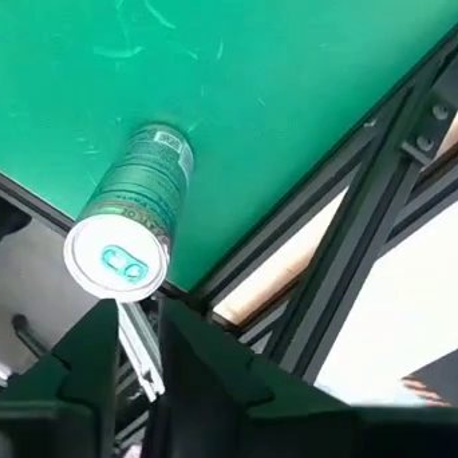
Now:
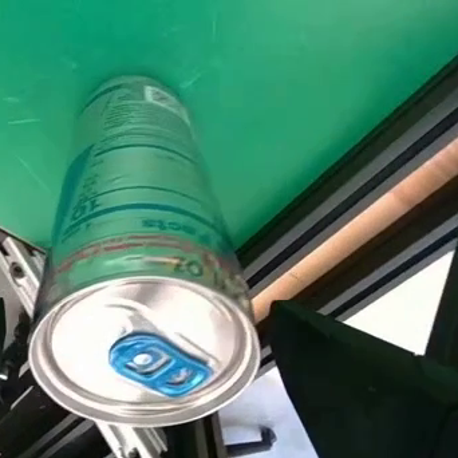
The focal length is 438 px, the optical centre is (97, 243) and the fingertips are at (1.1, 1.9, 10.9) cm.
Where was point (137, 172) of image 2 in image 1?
[130, 176]
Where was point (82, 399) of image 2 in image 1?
[91, 280]
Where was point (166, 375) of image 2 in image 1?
[127, 266]
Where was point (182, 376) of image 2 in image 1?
[135, 273]
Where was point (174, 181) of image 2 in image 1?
[147, 181]
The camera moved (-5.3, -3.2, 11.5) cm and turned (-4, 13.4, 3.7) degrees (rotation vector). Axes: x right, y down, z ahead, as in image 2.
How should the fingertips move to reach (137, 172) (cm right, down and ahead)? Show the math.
Same point in image 1: (130, 176)
Lens distortion: small
Without the rotation = (130, 176) rotated by (4, -13.4, -3.7) degrees = (21, 145)
Shift in x = 21 - 137 = -116 px
Pixels from centre = 21 - 97 = -76 px
Depth = (focal length · move right - pixels from centre · move ahead) / shift = (438 · (-5.3) - (-76) · 11.5) / (-116) = (-2321.4 - (-874)) / (-116) = -1447.4 / (-116) = 12.5 cm
Right of the camera = (x - centre x) · depth / focal length = (137 - 97) · 12.5 / 438 = 1.1 cm
Down from the camera = (y - centre y) · depth / focal length = (172 - 243) · 12.5 / 438 = -2.0 cm
Offset = (right, down, depth) - fingertips = (1.1, -2.0, 12.5) - (1.1, 1.9, 10.9) = (0.0, -3.9, 1.6) cm
Is that point where the fingertips would close? no
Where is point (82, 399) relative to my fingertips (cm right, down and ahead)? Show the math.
Same point in image 1: (91, 280)
Lens distortion: small
Without the rotation = (91, 280) rotated by (4, -13.4, -3.7) degrees = (-12, 254)
Shift in y = 254 - 399 = -145 px
Pixels from centre = 254 - 243 = 11 px
Depth = (focal length · move down - pixels from centre · move ahead) / shift = (438 · (-3.2) - 11 · 11.5) / (-145) = (-1401.6 - 126.5) / (-145) = -1528.1 / (-145) = 10.5 cm
Right of the camera = (x - centre x) · depth / focal length = (82 - 97) · 10.5 / 438 = -0.4 cm
Down from the camera = (y - centre y) · depth / focal length = (399 - 243) · 10.5 / 438 = 3.7 cm
Offset = (right, down, depth) - fingertips = (-0.4, 3.7, 10.5) - (1.1, 1.9, 10.9) = (-1.5, 1.8, -0.4) cm
Is that point where the fingertips would close? maybe
